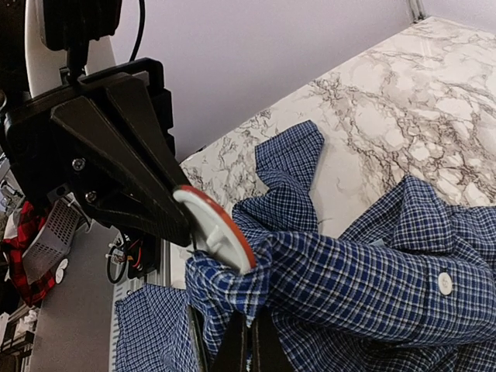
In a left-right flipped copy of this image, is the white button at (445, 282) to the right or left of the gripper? left
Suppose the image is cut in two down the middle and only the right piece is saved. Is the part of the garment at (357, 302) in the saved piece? yes
